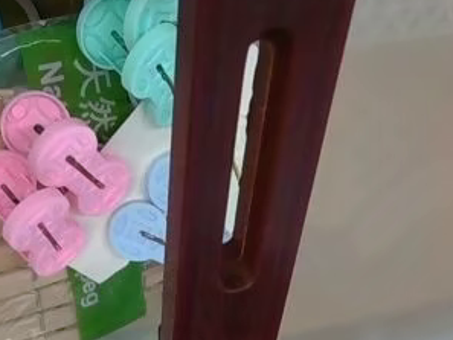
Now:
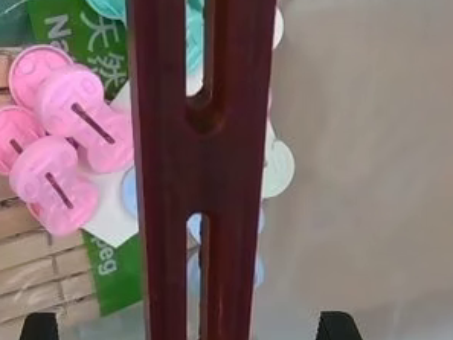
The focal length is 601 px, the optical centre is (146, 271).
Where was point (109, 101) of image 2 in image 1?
[100, 148]
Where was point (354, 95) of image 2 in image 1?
[330, 134]
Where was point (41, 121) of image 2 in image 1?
[35, 171]
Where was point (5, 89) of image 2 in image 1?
out of view
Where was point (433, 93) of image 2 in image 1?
[404, 134]
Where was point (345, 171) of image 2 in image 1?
[318, 204]
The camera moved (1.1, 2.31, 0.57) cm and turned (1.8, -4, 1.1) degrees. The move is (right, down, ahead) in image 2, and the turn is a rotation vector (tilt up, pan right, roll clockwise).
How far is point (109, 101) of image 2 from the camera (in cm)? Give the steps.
In image 1: (100, 148)
Lens distortion: small
Corrected for the turn = (100, 148) rotated by (-1.8, 4, -1.1) degrees = (140, 168)
Parallax in y = 168 − 101 = 67 px
Pixels from centre = 168 − 271 = -103 px
Depth = (focal length × move down − pixels from centre × move ahead) ÷ parallax = (601 × 2.31 − (-103) × 0.57) ÷ 67 = (1388.31 − (-58.71)) ÷ 67 = 1447.02 ÷ 67 = 21.6 cm
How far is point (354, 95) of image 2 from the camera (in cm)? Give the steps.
In image 1: (330, 134)
Lens distortion: small
Corrected for the turn = (330, 134) rotated by (-1.8, 4, -1.1) degrees = (373, 147)
Parallax in y = 147 − 95 = 52 px
Pixels from centre = 147 − 271 = -124 px
Depth = (focal length × move down − pixels from centre × move ahead) ÷ parallax = (601 × 2.31 − (-124) × 0.57) ÷ 52 = (1388.31 − (-70.68)) ÷ 52 = 1458.99 ÷ 52 = 28.1 cm
